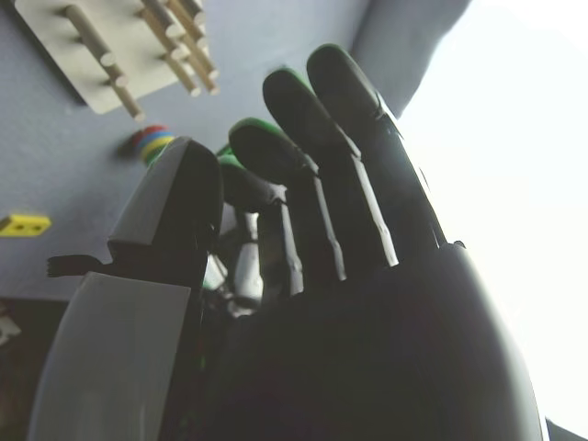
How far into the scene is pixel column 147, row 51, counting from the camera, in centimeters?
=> The depth is 22.4 centimeters.
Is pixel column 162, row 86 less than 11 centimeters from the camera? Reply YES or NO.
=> NO
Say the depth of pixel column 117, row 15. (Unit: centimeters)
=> Pixel column 117, row 15 sits about 19.1 centimeters away.
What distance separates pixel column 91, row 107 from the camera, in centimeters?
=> Approximately 21.4 centimeters.
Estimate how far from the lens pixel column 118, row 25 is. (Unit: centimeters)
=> Its depth is about 19.7 centimeters.
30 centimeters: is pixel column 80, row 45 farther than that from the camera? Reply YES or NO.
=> NO
